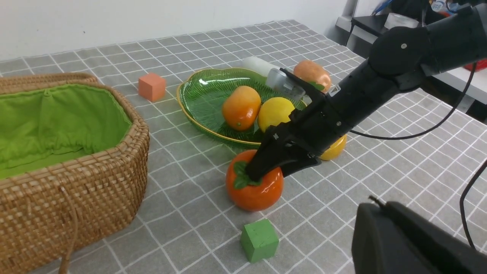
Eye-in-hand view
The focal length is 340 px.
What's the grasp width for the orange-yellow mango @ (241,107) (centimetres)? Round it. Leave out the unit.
6
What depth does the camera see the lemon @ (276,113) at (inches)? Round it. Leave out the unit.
24
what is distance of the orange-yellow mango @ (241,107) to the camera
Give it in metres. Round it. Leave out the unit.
0.62
